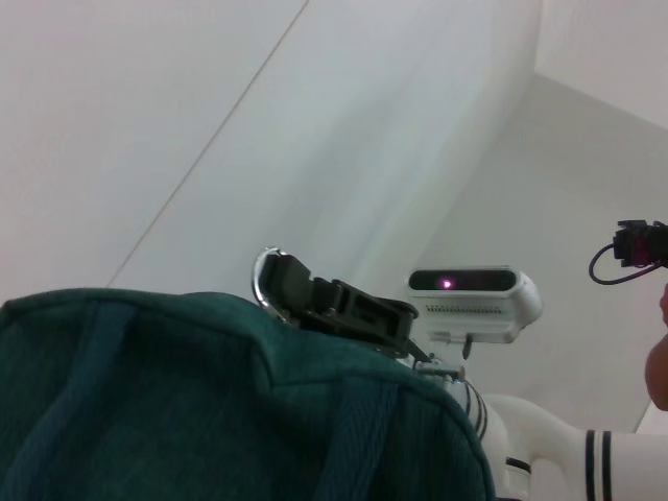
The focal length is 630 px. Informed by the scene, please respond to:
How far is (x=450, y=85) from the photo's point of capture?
1199 mm

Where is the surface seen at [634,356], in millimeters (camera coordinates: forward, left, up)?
(1552, -741, -250)

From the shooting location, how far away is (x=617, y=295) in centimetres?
159.3

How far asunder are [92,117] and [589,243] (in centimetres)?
141.3

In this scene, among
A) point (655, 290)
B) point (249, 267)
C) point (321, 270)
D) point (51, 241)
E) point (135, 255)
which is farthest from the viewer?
point (655, 290)

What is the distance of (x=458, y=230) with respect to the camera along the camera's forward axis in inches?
66.17

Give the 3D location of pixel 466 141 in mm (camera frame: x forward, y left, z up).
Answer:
(1486, -323, 261)

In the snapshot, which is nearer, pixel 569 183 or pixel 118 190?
pixel 118 190

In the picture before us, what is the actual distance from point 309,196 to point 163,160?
33.1 cm

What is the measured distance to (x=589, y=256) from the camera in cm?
162.7

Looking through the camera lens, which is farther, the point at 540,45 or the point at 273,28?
the point at 540,45

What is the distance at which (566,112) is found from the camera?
69.20 inches

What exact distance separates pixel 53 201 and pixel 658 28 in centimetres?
156.1

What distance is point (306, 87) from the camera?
761mm

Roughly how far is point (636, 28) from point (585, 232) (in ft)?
1.711

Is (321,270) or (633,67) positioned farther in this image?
(633,67)

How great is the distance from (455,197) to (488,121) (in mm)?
215

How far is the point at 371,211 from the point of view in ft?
3.810

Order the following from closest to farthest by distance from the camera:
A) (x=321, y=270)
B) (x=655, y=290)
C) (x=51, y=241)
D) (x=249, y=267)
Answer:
(x=51, y=241), (x=249, y=267), (x=321, y=270), (x=655, y=290)

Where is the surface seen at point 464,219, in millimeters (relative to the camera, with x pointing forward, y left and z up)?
(1687, -365, 89)

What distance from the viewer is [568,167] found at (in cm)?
170.6

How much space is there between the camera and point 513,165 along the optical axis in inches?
67.81

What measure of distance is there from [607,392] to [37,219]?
1.411 metres
